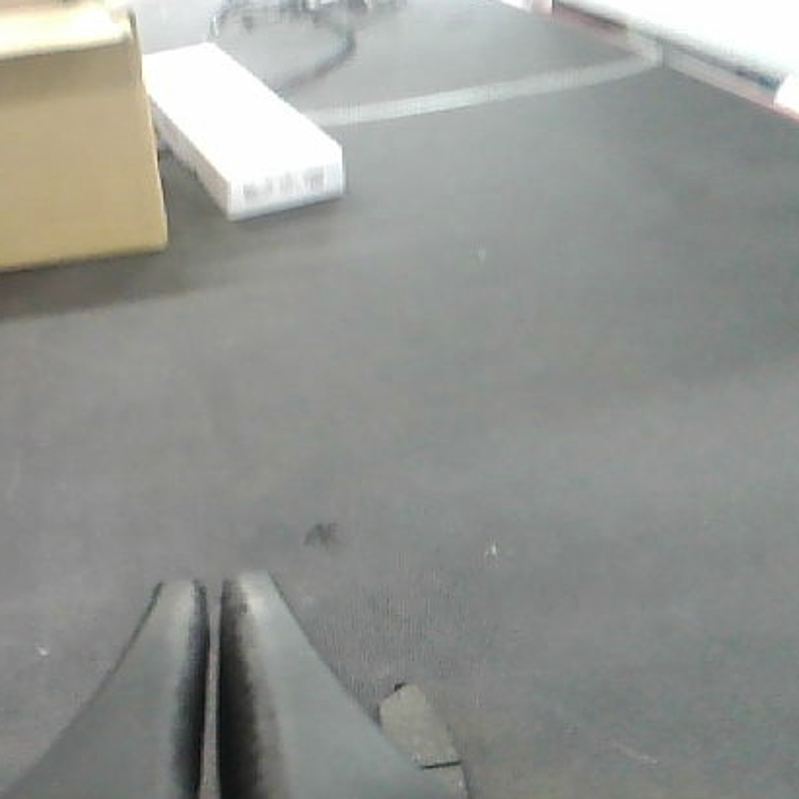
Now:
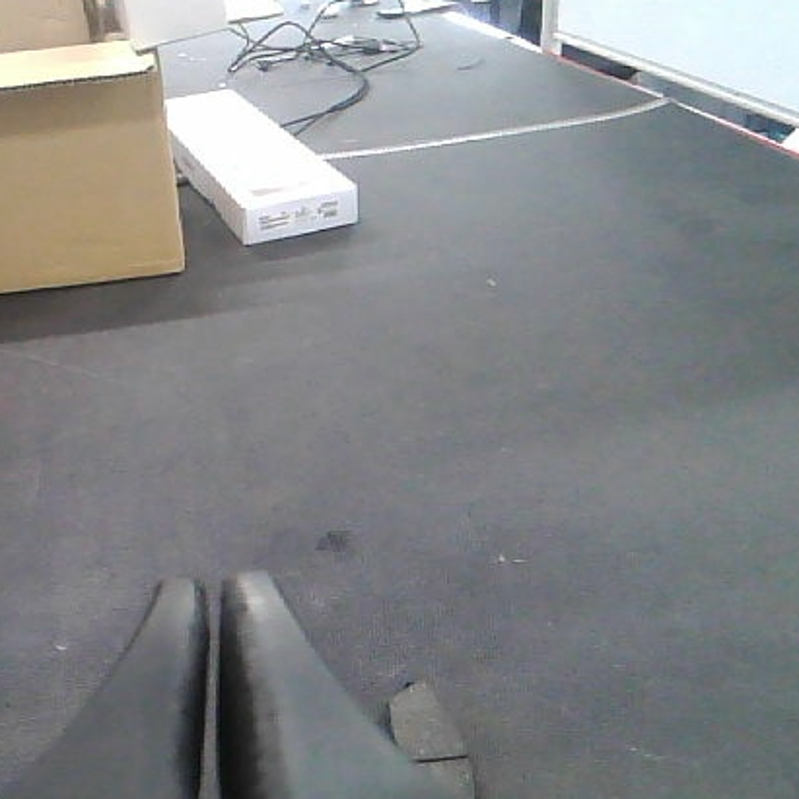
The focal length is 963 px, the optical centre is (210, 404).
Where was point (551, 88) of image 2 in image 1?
[540, 48]
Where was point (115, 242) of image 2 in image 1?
[95, 217]
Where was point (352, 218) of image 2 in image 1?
[339, 188]
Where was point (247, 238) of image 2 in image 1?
[232, 210]
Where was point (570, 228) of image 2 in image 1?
[561, 195]
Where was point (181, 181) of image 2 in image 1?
[162, 151]
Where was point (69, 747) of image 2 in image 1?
on the gripper
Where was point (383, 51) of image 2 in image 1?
[370, 6]
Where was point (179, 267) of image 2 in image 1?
[162, 243]
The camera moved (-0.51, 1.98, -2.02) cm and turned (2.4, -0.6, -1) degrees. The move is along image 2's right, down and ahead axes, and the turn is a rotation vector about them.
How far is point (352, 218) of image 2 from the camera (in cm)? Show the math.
In image 1: (339, 188)
Lens distortion: small
Without the rotation = (339, 188) rotated by (-2.4, 0.6, 1) degrees = (352, 232)
Parallax in y = 232 - 218 = 14 px
Pixels from centre = 232 - 404 = -172 px
Depth = (focal length * move down - pixels from centre * move ahead) / parallax = (963 * 1.98 - (-172) * (-2.02)) / 14 = (1906.74 - 347.44) / 14 = 1559.3 / 14 = 111.4 cm
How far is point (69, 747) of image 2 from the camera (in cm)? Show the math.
In image 1: it moves with the camera, so can't triangulate
Estimated depth ≈ 8.2 cm
